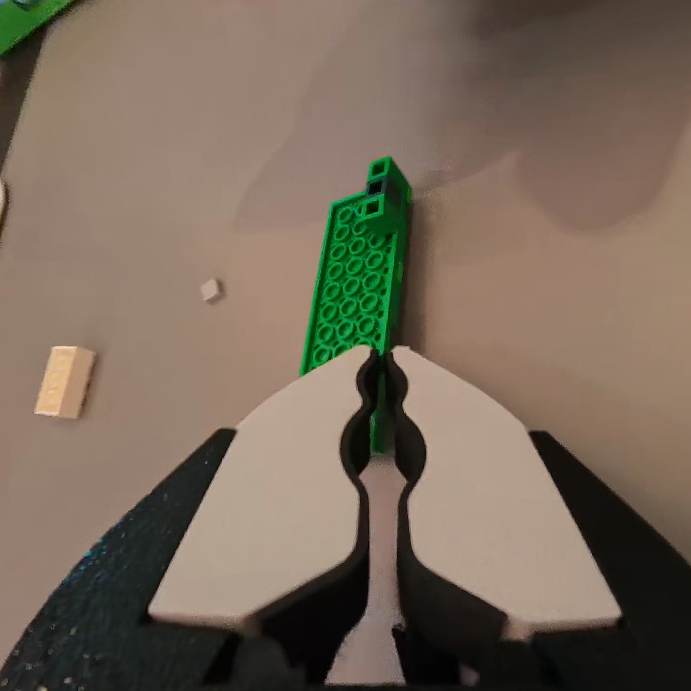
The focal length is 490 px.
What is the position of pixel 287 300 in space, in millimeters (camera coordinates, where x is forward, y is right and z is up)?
(197, -21, 17)

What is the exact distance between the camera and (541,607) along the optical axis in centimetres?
6.0

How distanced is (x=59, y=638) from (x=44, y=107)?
376 millimetres

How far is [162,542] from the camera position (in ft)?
0.241

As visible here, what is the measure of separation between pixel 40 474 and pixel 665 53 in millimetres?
297

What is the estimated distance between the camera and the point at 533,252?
0.152 m

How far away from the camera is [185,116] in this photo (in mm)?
267

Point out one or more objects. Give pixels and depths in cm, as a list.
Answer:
- green plate (358,273): 16.6 cm

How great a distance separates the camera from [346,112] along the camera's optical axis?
211 millimetres

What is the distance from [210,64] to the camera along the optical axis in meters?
0.269

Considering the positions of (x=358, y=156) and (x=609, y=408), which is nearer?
(x=609, y=408)

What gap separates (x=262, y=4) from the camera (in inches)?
10.32

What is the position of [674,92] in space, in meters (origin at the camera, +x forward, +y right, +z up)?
(0.146, 0.099, 0.075)

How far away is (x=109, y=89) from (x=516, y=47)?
0.241m

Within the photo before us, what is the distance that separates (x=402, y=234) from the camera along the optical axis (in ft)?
0.551

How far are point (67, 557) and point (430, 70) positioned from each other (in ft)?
0.815
